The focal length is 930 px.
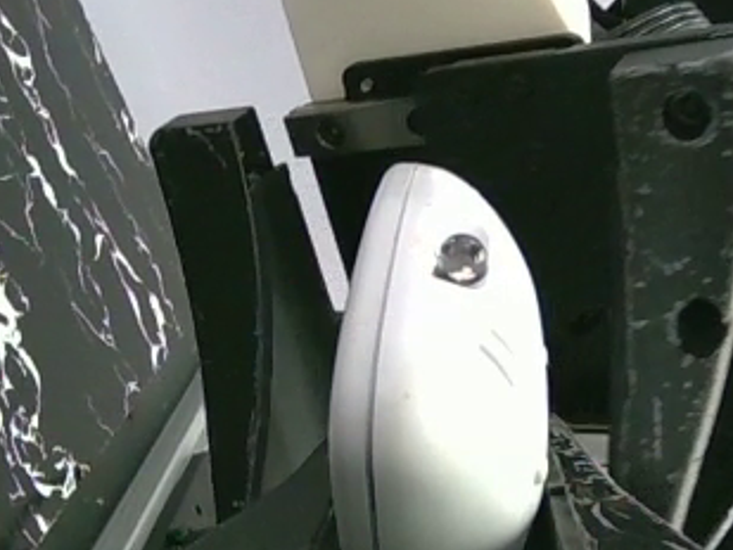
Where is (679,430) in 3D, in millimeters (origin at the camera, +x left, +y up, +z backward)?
(-48, -24, -137)

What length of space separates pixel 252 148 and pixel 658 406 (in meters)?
0.089

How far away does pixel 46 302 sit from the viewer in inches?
18.62

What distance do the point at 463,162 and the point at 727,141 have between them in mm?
49

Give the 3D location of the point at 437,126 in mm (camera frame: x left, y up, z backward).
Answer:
(-13, 27, -168)

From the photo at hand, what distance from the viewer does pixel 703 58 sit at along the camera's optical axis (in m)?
0.135

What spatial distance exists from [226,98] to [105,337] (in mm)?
253

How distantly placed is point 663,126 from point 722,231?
0.018 metres

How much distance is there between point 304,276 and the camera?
0.190 meters

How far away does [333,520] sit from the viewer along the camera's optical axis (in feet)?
0.313

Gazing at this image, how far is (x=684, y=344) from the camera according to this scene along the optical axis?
0.140 meters

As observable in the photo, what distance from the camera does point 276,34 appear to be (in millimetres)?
688

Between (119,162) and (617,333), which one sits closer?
(617,333)

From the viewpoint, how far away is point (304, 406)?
0.183 metres

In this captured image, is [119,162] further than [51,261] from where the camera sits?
Yes

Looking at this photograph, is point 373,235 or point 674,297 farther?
point 674,297

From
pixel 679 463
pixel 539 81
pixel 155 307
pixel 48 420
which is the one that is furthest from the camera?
pixel 155 307

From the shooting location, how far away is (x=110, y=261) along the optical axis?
1.819 feet

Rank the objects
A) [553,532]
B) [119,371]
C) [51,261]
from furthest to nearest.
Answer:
[119,371]
[51,261]
[553,532]

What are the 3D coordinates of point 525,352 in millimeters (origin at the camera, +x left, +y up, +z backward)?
(-16, -8, -93)

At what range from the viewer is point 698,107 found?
0.448 ft
